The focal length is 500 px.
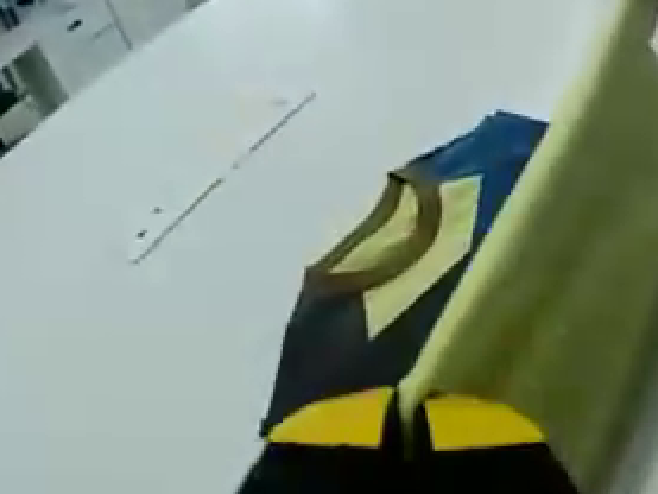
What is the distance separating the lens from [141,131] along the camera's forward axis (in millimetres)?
682

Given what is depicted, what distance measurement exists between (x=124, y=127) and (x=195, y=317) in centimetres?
44.0

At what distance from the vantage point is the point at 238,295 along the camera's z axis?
0.41 meters

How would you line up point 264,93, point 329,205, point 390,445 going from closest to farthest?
1. point 390,445
2. point 329,205
3. point 264,93

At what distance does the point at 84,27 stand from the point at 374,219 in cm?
218.9

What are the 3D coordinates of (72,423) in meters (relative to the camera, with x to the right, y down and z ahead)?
(-0.218, 0.152, 0.366)

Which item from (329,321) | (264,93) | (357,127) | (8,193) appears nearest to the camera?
(329,321)

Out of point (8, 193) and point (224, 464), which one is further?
point (8, 193)

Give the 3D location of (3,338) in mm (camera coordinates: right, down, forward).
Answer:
(-365, 111, 469)

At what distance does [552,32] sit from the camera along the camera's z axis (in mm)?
536

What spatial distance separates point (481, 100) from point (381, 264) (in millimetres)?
226

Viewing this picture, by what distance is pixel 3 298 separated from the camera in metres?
0.52

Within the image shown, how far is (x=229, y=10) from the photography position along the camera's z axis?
0.97 metres

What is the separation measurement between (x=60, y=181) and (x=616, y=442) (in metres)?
0.73

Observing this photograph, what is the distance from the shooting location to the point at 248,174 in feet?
1.70

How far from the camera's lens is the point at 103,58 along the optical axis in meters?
2.10

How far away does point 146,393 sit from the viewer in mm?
368

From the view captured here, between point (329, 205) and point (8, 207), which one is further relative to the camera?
point (8, 207)

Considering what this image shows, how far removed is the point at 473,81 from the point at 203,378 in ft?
1.32

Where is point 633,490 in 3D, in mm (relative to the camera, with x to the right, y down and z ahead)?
(155, 138, 212)

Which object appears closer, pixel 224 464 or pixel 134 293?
pixel 224 464

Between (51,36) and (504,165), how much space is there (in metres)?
2.22

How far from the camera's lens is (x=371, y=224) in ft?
1.34
